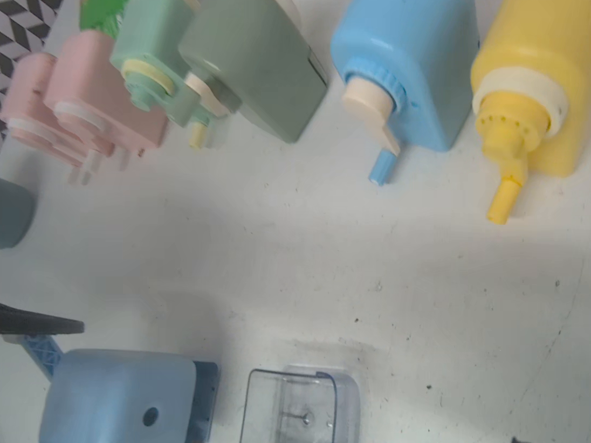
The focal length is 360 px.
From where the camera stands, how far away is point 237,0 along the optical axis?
22.7cm

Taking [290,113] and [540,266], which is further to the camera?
[290,113]

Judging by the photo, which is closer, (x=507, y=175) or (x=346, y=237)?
(x=507, y=175)

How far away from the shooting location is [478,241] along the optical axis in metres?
0.190

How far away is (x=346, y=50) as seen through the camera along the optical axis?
0.559 feet

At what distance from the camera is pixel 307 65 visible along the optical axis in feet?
0.847

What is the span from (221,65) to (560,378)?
0.239 m

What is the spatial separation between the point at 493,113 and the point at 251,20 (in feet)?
0.510

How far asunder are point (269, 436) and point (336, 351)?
0.064 metres

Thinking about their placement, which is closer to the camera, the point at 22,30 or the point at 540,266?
the point at 540,266

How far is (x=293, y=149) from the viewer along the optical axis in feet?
0.903

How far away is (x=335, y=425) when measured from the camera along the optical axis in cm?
18.4

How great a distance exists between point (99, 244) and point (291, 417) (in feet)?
0.822

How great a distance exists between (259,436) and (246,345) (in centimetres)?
5.3

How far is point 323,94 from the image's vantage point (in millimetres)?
275

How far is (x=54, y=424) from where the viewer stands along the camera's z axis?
0.203 metres

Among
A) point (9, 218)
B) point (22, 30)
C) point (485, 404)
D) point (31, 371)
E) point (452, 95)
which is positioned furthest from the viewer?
point (22, 30)

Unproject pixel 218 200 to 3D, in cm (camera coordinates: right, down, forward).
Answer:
(-5.9, -1.5, 29.7)

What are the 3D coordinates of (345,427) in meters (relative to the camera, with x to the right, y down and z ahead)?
(0.028, 0.103, 0.186)

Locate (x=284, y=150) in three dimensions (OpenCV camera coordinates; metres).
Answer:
(-0.006, -0.049, 0.279)

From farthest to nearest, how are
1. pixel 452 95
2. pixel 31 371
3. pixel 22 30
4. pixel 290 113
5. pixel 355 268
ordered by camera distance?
pixel 22 30 > pixel 31 371 > pixel 290 113 > pixel 355 268 > pixel 452 95

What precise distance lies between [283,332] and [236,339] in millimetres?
37

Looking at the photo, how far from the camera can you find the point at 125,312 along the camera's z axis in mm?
313
